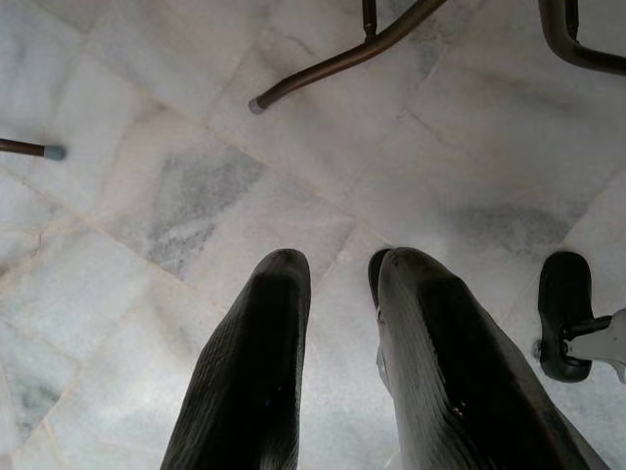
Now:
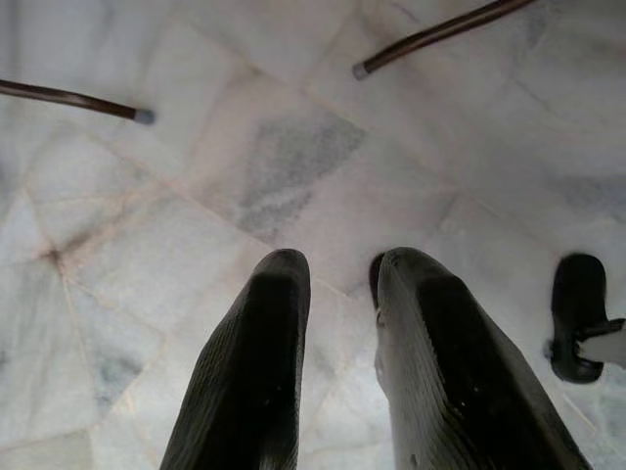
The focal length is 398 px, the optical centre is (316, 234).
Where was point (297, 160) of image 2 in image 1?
[201, 193]
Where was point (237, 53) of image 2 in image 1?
[143, 88]
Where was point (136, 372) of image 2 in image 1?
[54, 399]
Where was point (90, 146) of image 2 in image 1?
[7, 181]
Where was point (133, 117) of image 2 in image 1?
[42, 154]
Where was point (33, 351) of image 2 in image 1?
out of view
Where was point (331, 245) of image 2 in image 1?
[233, 276]
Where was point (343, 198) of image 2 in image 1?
[245, 230]
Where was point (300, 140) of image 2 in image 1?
[203, 174]
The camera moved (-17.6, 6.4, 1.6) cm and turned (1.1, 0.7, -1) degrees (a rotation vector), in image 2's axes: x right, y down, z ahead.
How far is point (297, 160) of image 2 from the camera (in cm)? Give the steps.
In image 1: (201, 193)
Lens distortion: small
Without the rotation = (201, 193) rotated by (-1.1, -0.7, 1) degrees = (197, 199)
Shift in x = 197 - 297 = -100 px
Pixels from centre = 197 - 316 = -119 px
Depth = (focal length * move right - pixels from centre * move ahead) / shift = (398 * (-17.6) - (-119) * 1.6) / (-100) = (-7004.8 - (-190.4)) / (-100) = -6814.4 / (-100) = 68.1 cm
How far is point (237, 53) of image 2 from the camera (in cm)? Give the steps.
In image 1: (143, 88)
Lens distortion: small
Without the rotation = (143, 88) rotated by (-1.1, -0.7, 1) degrees = (141, 93)
Shift in x = 141 - 237 = -96 px
Pixels from centre = 141 - 316 = -175 px
Depth = (focal length * move right - pixels from centre * move ahead) / shift = (398 * (-17.6) - (-175) * 1.6) / (-96) = (-7004.8 - (-280)) / (-96) = -6724.8 / (-96) = 70.0 cm
